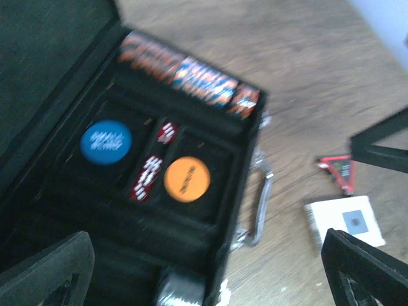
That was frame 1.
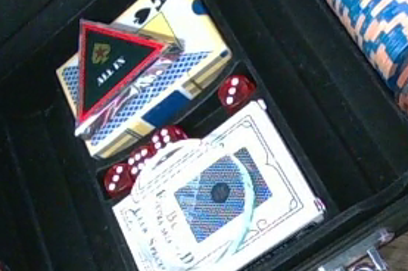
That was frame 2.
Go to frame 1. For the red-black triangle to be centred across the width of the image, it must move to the left.
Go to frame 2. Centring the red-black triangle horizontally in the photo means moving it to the right.
